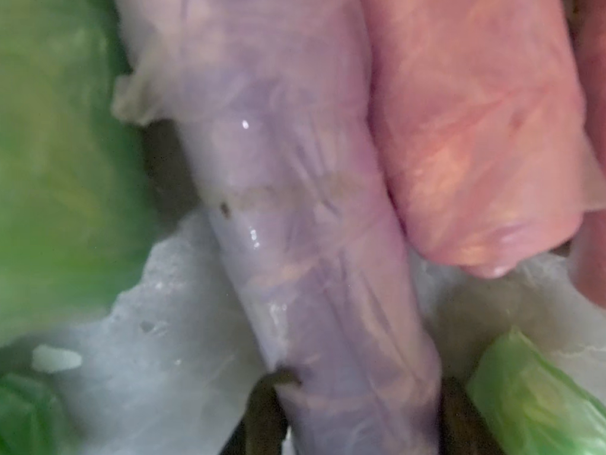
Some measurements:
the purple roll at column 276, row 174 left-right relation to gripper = left
